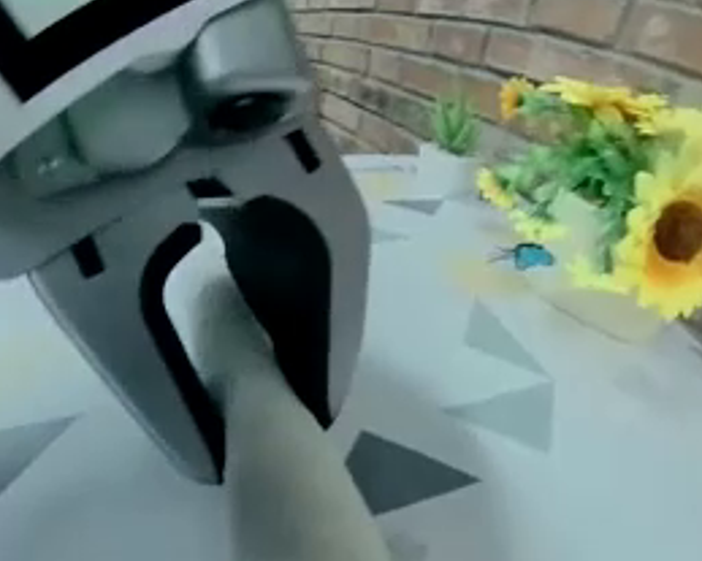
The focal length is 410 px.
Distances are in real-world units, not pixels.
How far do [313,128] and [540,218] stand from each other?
0.569 feet

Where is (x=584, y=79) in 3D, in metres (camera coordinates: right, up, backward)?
(0.229, 0.206, -0.385)

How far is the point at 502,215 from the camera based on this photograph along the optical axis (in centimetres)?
44.1

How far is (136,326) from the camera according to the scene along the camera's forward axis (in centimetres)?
10.4

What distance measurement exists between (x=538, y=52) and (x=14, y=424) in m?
0.56

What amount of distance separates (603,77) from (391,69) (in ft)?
1.28

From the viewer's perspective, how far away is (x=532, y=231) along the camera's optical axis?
0.25 m

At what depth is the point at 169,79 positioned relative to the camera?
8.4 cm

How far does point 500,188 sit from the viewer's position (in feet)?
1.04

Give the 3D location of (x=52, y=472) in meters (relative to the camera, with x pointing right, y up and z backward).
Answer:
(-0.127, -0.076, -0.134)

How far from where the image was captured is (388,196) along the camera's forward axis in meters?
0.43

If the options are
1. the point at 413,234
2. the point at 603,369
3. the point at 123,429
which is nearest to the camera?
the point at 123,429

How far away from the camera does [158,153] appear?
0.286 ft

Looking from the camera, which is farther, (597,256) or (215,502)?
(597,256)

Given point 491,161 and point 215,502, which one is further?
point 491,161

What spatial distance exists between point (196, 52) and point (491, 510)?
0.18 meters

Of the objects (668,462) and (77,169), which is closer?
(77,169)

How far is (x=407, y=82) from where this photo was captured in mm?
649

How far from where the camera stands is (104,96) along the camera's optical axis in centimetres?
7.7

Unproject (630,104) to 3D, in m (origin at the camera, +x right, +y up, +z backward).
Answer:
(0.187, 0.126, -0.256)

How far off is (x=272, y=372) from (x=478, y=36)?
53.0 cm

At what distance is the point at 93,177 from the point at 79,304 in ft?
0.11

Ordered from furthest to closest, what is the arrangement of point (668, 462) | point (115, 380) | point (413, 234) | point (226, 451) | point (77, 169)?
point (413, 234) > point (668, 462) > point (226, 451) > point (115, 380) > point (77, 169)
